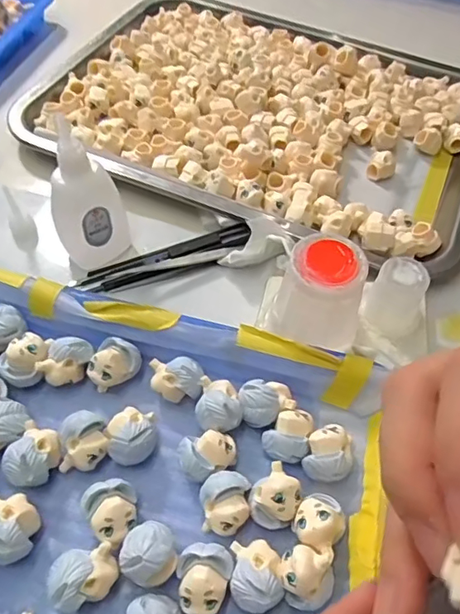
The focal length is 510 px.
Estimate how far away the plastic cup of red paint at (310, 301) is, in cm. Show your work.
Edges: (334, 236), (306, 346)
Actual size ≈ 6.1 cm
Apparent size = √((334 − 306)² + (346 − 236)²) = 114 px
Distance from the camera = focal length × actual size ÷ apparent size = 510 × 6.1 ÷ 114 = 27.3 cm
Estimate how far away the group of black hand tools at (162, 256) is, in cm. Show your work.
Edges: (79, 290), (250, 229)
Actual size ≈ 11.9 cm
Apparent size = √((250 − 79)² + (290 − 229)²) = 182 px
Distance from the camera = focal length × actual size ÷ apparent size = 510 × 11.9 ÷ 182 = 33.3 cm
